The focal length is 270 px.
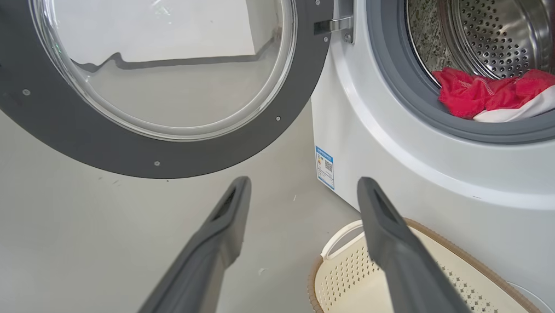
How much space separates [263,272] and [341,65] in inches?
18.38

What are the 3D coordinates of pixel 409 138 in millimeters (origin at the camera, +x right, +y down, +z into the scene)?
(227, -31, 446)

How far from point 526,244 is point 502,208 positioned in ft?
0.184

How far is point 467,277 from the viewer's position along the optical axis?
39.7 centimetres

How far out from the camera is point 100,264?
2.107 ft

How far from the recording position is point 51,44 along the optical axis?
30.9 cm

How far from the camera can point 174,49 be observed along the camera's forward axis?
38.1 cm

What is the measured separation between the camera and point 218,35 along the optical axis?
0.396 m

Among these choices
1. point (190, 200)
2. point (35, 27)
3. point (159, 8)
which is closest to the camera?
point (35, 27)

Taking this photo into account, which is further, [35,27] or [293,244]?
[293,244]

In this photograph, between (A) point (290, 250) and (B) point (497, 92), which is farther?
(A) point (290, 250)

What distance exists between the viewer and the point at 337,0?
0.429 m

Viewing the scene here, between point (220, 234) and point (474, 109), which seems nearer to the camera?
point (220, 234)

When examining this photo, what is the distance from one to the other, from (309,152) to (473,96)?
1.965ft

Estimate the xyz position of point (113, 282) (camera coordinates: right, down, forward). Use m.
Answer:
(-0.380, 0.292, 0.626)

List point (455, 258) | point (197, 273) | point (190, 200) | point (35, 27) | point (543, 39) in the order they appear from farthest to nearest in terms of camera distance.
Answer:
point (190, 200), point (543, 39), point (455, 258), point (35, 27), point (197, 273)

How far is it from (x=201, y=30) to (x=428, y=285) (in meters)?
0.410

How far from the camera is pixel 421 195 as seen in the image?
449 millimetres

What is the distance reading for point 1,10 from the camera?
27.4 cm

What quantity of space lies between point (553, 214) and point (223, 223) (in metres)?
0.393

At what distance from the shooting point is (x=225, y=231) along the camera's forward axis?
86 mm

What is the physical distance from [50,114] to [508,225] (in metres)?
0.603

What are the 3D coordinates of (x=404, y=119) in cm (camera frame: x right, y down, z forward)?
(21.4, -6.3, 43.9)
